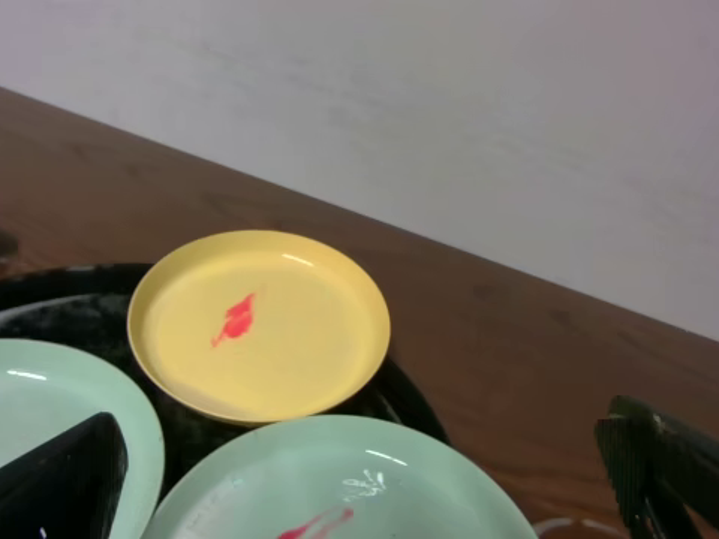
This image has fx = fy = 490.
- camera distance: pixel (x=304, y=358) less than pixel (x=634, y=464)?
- no
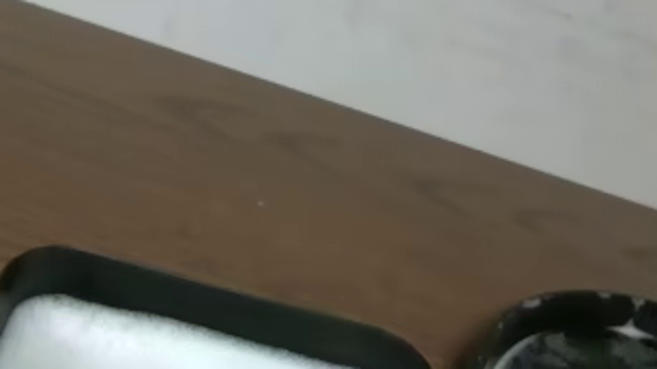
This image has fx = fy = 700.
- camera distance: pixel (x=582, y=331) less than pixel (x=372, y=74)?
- yes
